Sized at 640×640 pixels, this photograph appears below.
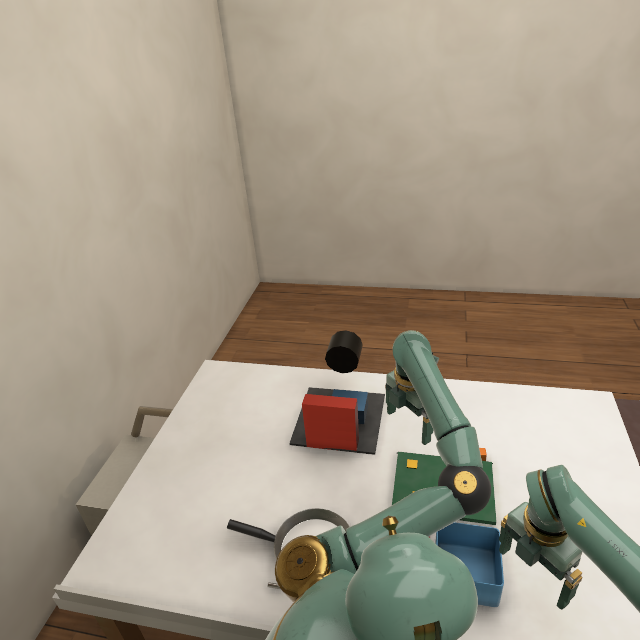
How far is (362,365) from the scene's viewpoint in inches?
117.51

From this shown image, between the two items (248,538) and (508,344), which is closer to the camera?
(248,538)

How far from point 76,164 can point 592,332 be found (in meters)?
2.864

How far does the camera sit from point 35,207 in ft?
5.606

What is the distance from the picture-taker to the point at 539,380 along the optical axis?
9.085 feet

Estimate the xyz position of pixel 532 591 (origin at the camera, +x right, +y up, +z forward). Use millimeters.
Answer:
(436, -557, 1061)

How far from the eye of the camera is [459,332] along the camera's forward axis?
3190 millimetres

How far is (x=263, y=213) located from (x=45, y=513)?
234.6 centimetres

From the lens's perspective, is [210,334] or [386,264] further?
[386,264]

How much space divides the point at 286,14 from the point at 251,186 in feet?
3.443

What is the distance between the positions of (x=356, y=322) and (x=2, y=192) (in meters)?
2.194

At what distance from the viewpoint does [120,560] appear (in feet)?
3.892

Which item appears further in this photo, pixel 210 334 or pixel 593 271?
pixel 593 271

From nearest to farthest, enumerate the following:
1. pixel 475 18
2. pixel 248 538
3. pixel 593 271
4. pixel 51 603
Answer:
pixel 248 538 < pixel 51 603 < pixel 475 18 < pixel 593 271

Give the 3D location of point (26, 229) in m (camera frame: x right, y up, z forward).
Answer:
(-0.951, 0.293, 1.677)

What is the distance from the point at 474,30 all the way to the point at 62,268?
2.385 m

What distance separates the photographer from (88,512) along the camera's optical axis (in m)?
1.877

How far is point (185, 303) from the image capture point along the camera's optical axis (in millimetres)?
2774

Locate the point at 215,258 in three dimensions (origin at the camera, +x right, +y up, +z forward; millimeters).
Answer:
(-629, 370, 3116)

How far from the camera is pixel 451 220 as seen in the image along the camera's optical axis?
3347mm

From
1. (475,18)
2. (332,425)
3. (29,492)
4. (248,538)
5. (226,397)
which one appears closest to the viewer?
(248,538)

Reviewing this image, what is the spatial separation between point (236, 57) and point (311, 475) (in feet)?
8.732

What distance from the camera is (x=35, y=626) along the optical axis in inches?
71.59
